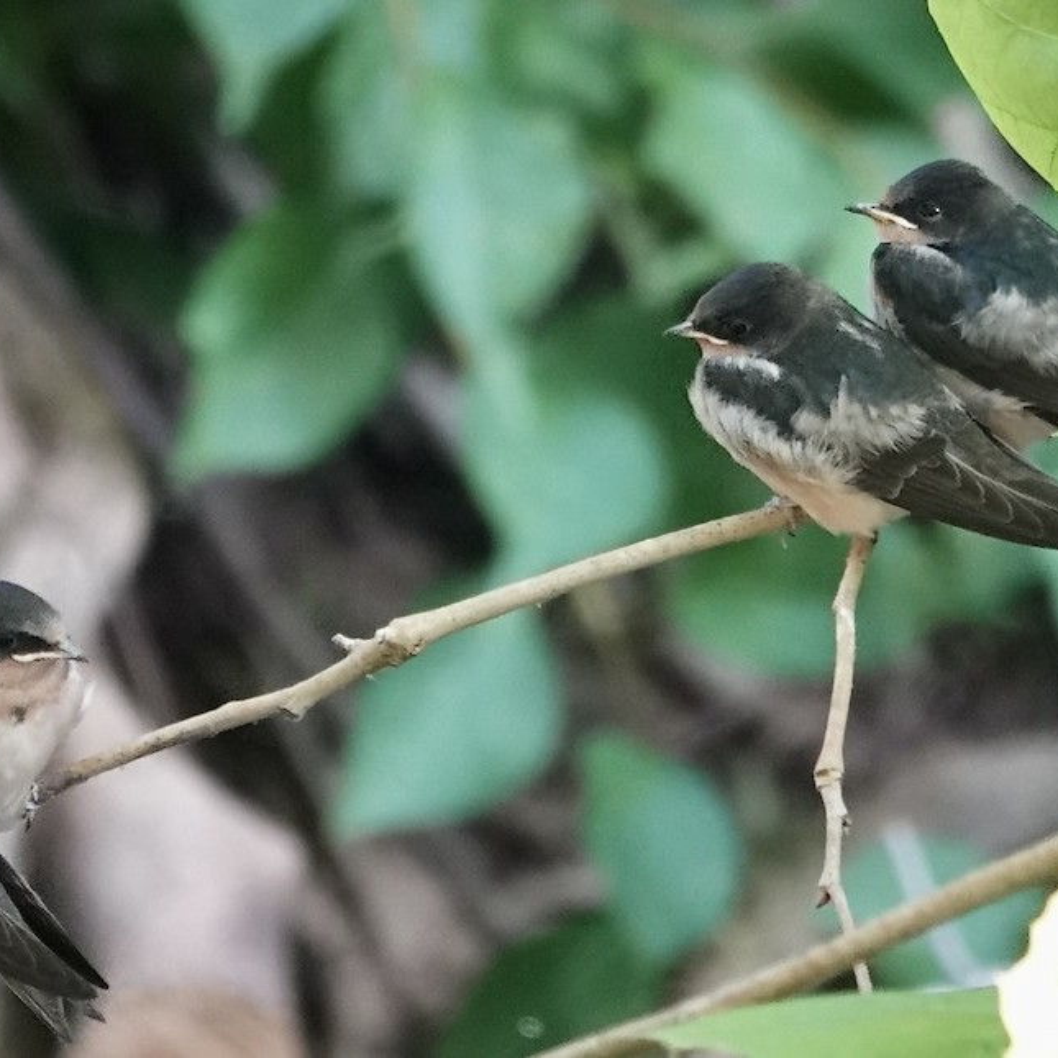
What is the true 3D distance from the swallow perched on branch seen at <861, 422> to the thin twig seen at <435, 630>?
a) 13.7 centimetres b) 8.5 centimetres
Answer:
a
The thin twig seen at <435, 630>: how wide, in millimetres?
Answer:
7 millimetres.
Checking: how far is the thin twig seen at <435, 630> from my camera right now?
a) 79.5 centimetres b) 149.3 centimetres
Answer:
a
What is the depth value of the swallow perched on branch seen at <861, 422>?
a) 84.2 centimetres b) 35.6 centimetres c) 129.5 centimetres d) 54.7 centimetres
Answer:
a
